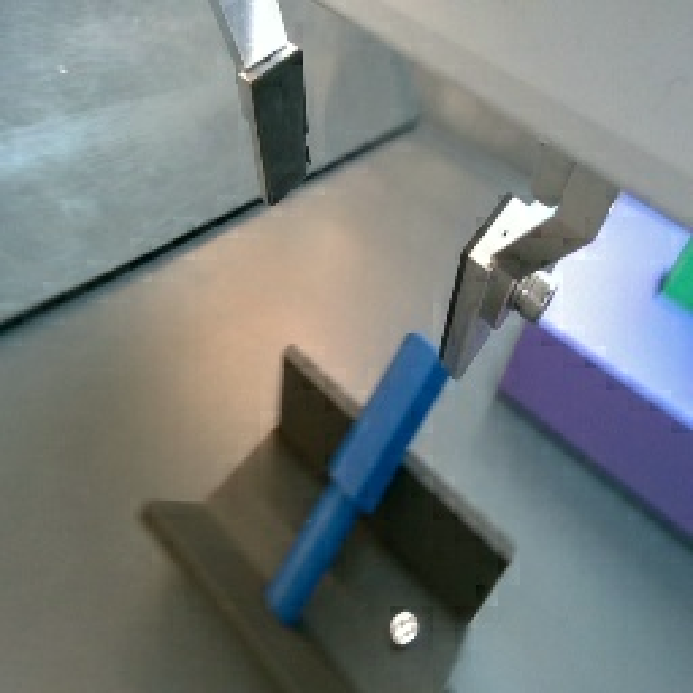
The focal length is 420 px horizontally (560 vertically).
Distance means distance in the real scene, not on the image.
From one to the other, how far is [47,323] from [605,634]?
331mm

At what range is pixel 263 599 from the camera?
0.168m

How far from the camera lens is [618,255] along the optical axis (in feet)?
1.042

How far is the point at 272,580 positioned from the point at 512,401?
0.627ft

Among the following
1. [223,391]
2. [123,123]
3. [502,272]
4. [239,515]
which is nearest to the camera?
[502,272]

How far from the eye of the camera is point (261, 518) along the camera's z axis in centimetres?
20.0

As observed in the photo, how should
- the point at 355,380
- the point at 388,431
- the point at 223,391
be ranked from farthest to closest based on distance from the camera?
the point at 355,380, the point at 223,391, the point at 388,431

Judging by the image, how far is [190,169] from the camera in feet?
1.081

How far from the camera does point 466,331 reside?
0.120 meters

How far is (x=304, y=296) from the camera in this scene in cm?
31.3

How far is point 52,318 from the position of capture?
0.258 m

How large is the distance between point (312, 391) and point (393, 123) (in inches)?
15.61

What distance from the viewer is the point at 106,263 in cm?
28.0

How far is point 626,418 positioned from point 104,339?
30.9cm

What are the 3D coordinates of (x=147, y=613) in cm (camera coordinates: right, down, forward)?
(-8.0, 8.4, 17.5)

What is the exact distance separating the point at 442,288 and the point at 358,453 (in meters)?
0.213

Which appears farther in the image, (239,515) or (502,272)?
(239,515)

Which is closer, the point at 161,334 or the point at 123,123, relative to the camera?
the point at 161,334

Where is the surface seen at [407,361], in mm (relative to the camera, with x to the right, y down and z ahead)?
(27, 5, 169)

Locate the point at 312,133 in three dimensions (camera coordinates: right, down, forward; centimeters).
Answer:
(-2.6, -16.0, 42.3)

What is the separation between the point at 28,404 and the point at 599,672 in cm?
29.9

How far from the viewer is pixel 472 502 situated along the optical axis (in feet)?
0.769

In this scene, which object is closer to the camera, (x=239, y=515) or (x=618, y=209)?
(x=239, y=515)
